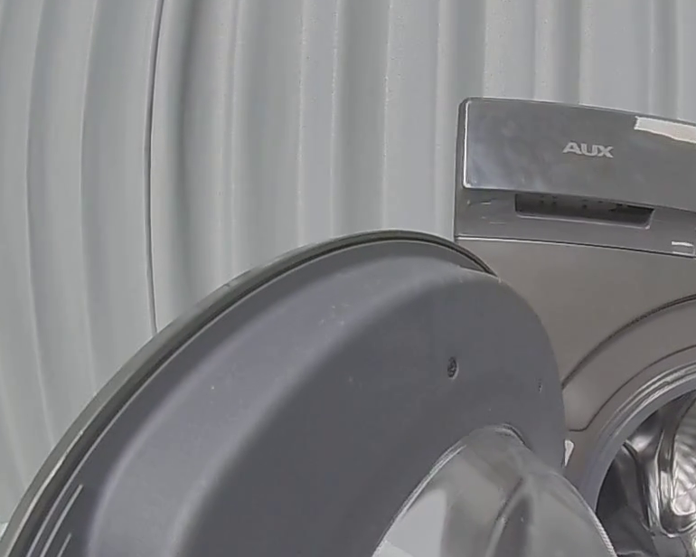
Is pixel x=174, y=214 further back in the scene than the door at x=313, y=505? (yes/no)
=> yes
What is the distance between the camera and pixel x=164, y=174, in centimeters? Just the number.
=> 101.9
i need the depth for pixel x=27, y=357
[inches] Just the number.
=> 45.1
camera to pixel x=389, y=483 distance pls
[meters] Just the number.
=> 0.141
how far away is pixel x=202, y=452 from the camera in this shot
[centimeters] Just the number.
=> 9.8
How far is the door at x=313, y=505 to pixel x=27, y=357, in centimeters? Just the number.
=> 132.7
